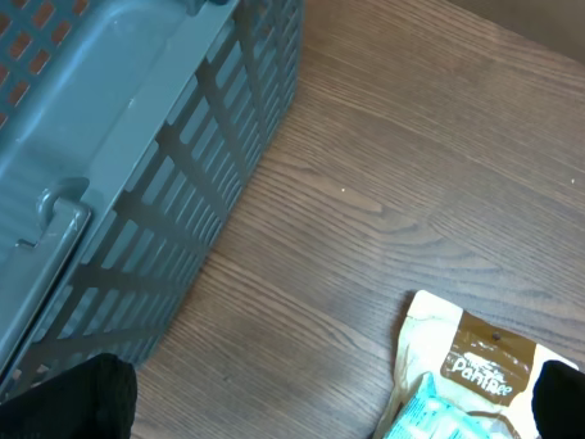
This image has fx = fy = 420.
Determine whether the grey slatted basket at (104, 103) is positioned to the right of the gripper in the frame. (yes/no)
No.
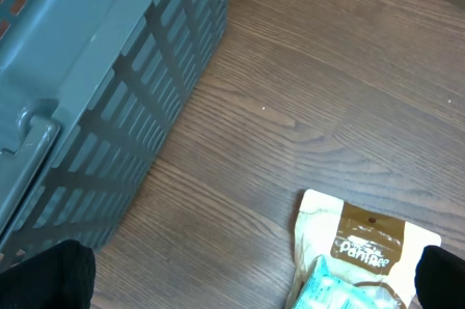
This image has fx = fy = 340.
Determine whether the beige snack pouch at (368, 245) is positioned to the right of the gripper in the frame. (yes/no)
Yes.
